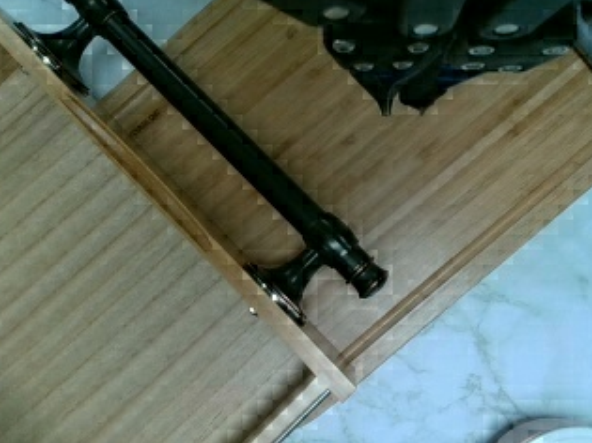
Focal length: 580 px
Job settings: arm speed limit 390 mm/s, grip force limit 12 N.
I want to know how far the spot at (446, 173) is from the camera. I need it in cm.
Answer: 42.4 centimetres
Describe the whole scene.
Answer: Wooden boards or panels lie on a pale, marble-patterned surface, with a glossy black bar handle fixed along a wooden edge. A dark gripper with round metallic studs reaches in from the top right. Part of a pale, rounded object shows in the bottom right corner.
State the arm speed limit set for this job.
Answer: The arm speed limit is 390 mm/s.
What depth would a depth sensor at the camera report for point (271, 397)? I need it in cm.
Answer: 41.3 centimetres
What is the distance between the camera and point (145, 38)? I need it in cm.
Answer: 39.3 centimetres
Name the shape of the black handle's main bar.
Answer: Long, straight cylinder
Please determine how far apart the spot at (446, 173) and point (271, 397) are. I need it in cm.
Answer: 20.4 centimetres
